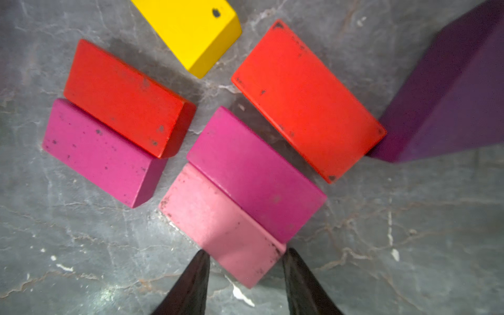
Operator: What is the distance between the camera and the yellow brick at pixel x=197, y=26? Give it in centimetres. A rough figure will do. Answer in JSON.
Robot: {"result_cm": 7}
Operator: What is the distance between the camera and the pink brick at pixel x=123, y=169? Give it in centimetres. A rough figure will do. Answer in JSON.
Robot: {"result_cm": 9}
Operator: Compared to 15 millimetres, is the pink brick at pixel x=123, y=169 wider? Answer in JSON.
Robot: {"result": true}
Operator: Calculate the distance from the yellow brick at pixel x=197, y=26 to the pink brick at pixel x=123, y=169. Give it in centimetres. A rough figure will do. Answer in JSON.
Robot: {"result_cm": 7}
